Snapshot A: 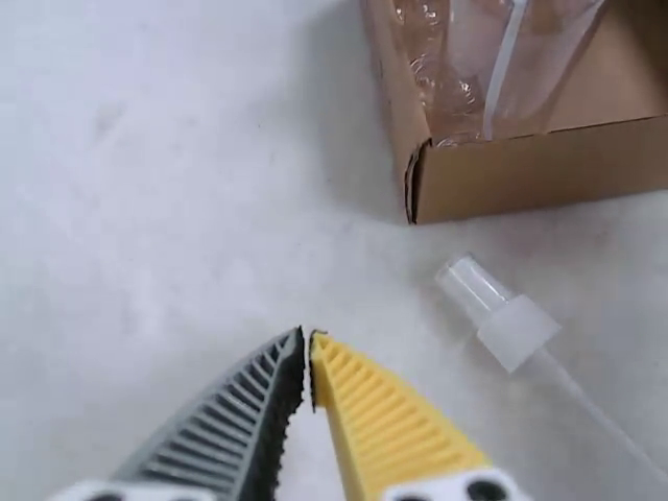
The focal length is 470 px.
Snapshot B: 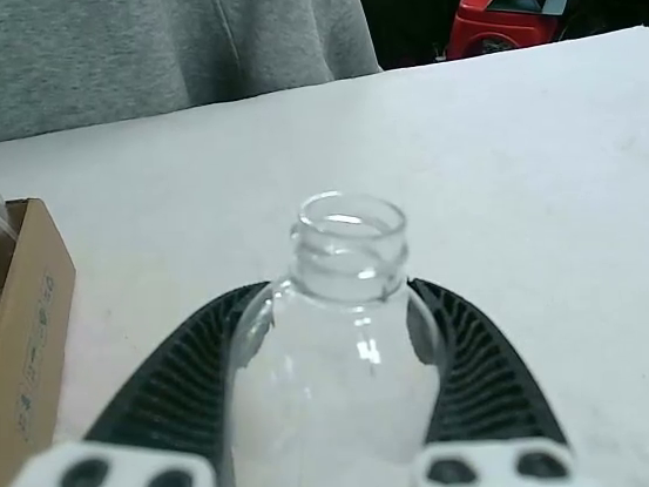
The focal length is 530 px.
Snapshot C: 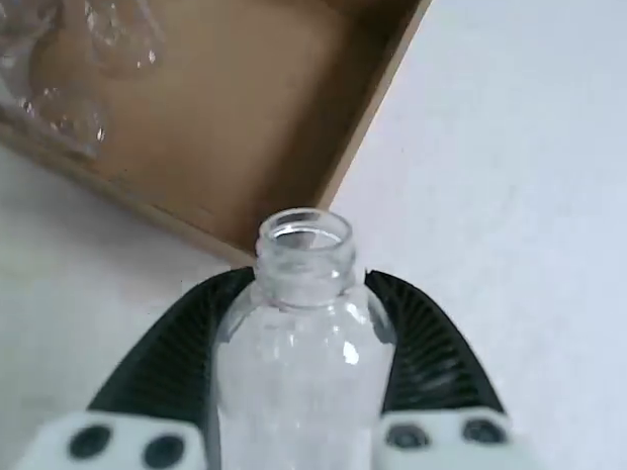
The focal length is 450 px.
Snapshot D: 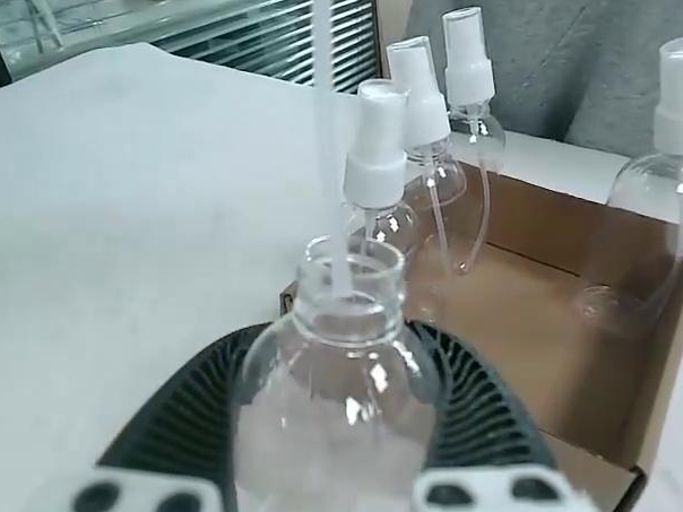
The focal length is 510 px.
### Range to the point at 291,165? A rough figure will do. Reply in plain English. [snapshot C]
Somewhere near 241mm.

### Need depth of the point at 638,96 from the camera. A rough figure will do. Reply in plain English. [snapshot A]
213mm or so.

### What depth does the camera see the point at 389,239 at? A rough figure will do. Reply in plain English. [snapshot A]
193mm from the camera.

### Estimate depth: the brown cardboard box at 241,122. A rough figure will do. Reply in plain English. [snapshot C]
241mm or so.

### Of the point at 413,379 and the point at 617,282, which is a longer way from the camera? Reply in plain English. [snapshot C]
My answer is the point at 617,282.

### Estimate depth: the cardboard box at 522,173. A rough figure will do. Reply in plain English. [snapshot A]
It's 165mm away.

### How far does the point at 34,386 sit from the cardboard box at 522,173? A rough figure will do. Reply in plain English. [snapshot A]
Best guess: 194mm.

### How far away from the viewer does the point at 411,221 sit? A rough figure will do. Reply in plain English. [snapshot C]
The point at 411,221 sits about 251mm away.

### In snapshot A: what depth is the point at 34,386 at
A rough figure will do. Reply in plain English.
Roughly 176mm from the viewpoint.

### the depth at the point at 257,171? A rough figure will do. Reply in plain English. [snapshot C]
About 236mm from the camera.

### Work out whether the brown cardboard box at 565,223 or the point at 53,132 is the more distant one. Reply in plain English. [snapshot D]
The point at 53,132 is farther.

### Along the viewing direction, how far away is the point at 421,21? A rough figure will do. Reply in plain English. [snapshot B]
It's 1741mm away.

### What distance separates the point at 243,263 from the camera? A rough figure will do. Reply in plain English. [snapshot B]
The point at 243,263 sits about 295mm away.

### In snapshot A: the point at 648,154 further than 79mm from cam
Yes.

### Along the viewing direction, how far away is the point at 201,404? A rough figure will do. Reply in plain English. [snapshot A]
Around 98mm.

